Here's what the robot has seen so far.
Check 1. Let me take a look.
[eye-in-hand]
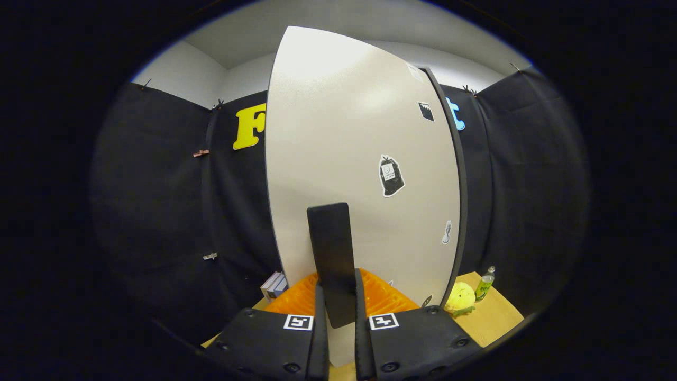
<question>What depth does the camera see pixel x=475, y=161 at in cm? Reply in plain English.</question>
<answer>It's about 81.2 cm away.</answer>
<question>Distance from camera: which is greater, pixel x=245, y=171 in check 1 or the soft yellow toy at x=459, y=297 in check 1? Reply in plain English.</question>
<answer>Pixel x=245, y=171 in check 1 is more distant.</answer>
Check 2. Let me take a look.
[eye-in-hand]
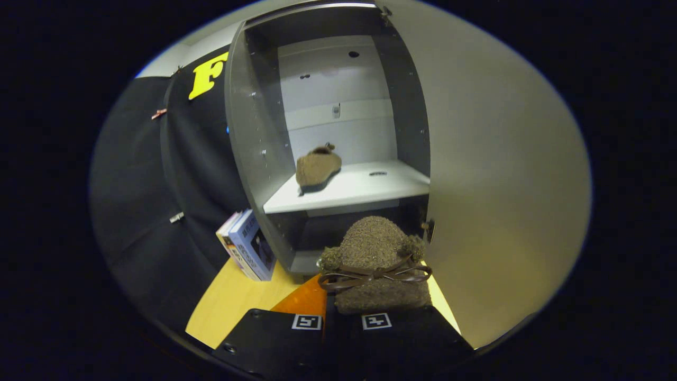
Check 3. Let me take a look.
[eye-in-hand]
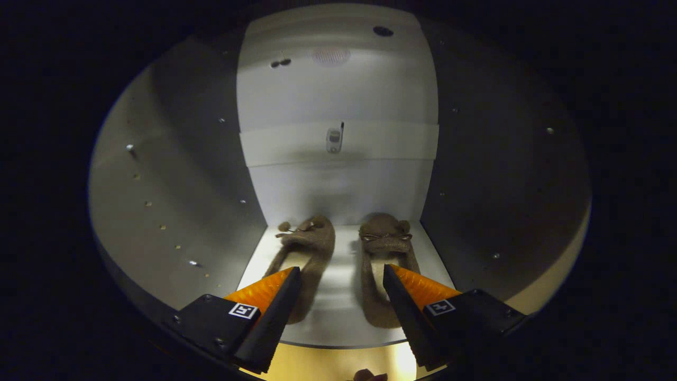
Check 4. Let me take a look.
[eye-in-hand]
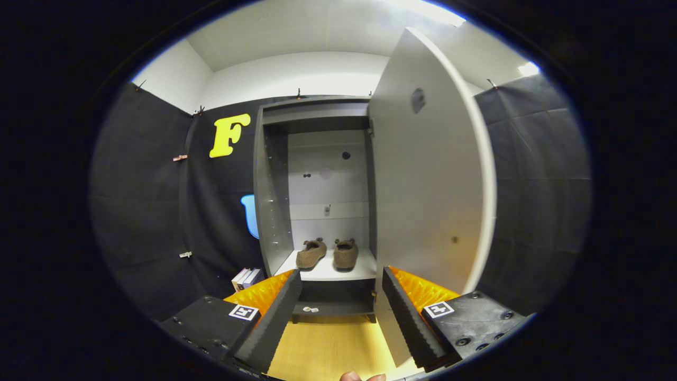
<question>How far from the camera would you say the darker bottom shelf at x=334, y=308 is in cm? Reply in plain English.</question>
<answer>53.0 cm, roughly.</answer>
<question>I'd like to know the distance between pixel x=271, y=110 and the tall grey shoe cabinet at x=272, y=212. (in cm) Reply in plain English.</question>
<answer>Roughly 38.3 cm in a straight line.</answer>
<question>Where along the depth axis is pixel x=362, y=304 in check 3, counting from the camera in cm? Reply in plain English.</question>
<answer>18.7 cm from the camera.</answer>
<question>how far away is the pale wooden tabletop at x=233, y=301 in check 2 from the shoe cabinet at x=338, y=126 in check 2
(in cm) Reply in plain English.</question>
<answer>About 76.0 cm apart.</answer>
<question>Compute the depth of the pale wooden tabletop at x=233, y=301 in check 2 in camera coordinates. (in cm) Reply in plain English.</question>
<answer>About 39.3 cm.</answer>
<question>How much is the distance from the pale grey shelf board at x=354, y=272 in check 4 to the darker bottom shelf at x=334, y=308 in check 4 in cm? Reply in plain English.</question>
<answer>My estimate is 21.7 cm.</answer>
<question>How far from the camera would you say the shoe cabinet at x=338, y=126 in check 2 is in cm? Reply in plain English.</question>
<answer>About 50.4 cm from the camera.</answer>
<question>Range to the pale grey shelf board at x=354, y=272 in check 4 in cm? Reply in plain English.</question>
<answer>About 51.0 cm from the camera.</answer>
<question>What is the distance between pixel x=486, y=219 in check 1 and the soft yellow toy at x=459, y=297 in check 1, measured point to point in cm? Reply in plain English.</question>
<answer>Approximately 66.9 cm.</answer>
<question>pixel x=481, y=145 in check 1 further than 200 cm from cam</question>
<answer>nope</answer>
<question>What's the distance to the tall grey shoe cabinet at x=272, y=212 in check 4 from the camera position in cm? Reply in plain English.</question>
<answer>Roughly 55.2 cm from the viewpoint.</answer>
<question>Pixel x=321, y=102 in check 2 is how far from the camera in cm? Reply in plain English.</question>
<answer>It's 46.9 cm away.</answer>
